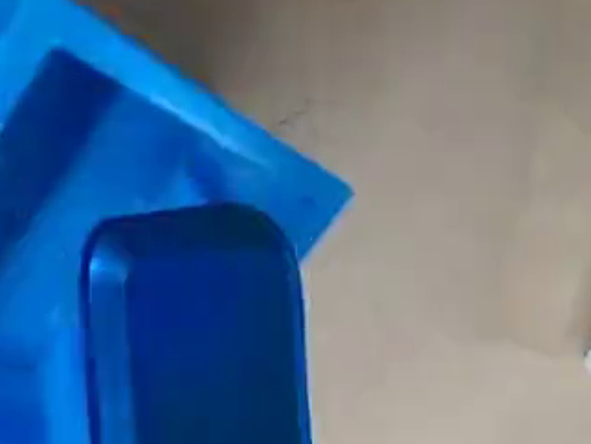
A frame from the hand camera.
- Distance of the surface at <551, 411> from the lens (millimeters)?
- roughly 547 mm
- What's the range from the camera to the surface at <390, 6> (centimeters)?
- roughly 29 cm
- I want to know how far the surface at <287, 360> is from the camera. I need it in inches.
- roughly 6 in
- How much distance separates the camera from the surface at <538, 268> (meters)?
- roughly 0.43 m
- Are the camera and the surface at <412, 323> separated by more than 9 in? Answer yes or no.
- yes
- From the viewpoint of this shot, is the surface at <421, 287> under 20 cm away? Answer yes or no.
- no
